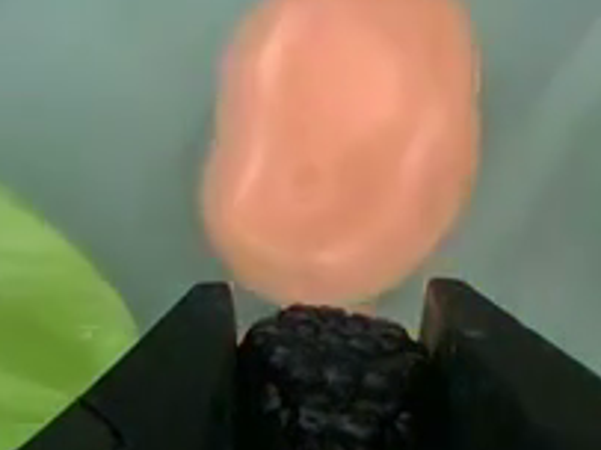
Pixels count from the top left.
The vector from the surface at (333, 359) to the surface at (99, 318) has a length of 5 cm.
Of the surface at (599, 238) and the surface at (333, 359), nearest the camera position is the surface at (333, 359).
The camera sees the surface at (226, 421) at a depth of 9 cm.
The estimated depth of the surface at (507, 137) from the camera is 17 cm.
